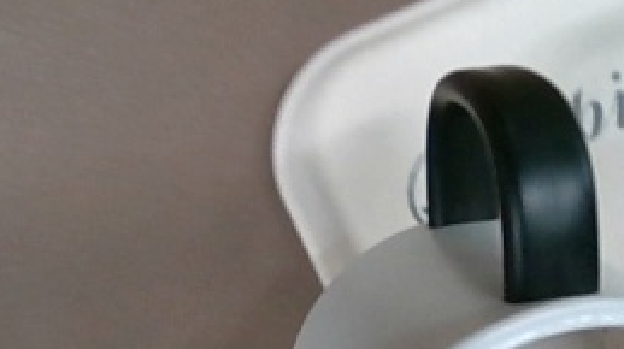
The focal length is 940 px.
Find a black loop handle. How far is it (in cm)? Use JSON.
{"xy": [504, 138], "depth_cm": 14.4}
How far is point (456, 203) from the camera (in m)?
0.188
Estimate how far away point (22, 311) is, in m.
0.274
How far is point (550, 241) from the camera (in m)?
0.140
